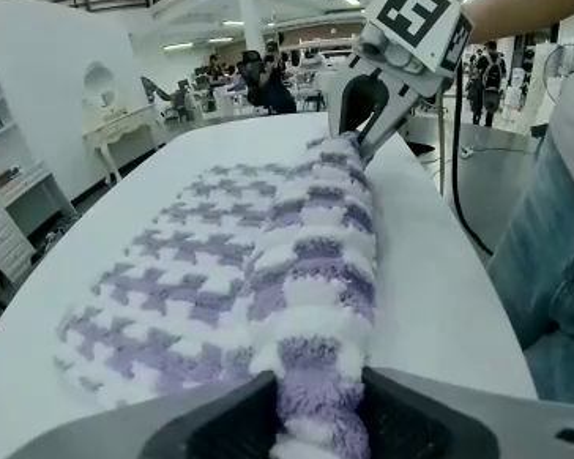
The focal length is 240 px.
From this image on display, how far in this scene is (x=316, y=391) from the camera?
0.09m

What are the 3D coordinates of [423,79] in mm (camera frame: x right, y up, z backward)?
(133, 156, -201)

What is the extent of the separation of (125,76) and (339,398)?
14.739 feet

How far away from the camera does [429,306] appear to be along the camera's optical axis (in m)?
0.15

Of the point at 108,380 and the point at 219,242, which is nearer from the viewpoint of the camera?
the point at 108,380

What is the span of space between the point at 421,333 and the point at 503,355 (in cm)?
6.2

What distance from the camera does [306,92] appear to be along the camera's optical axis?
347.0 cm

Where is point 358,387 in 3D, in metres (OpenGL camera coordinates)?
(0.031, -0.070, -0.089)

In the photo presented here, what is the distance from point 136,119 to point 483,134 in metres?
4.67

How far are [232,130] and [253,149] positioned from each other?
0.715 feet

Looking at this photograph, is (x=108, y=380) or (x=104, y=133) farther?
(x=104, y=133)

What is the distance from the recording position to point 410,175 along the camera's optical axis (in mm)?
306

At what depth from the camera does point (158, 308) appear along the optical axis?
0.593ft

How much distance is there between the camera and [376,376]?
0.09 meters

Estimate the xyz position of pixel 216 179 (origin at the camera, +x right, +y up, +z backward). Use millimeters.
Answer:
(-110, 80, -369)

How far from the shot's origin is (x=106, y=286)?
0.21 meters

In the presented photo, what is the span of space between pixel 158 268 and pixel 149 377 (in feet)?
0.36

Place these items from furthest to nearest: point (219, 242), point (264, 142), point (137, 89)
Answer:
1. point (137, 89)
2. point (264, 142)
3. point (219, 242)

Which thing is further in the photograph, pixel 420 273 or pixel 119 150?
pixel 119 150

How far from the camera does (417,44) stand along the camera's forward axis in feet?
0.57

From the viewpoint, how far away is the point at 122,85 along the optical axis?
2.97 metres

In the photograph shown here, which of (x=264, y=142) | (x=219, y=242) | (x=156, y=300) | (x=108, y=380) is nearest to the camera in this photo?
(x=108, y=380)

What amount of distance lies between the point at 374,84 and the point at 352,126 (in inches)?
2.27
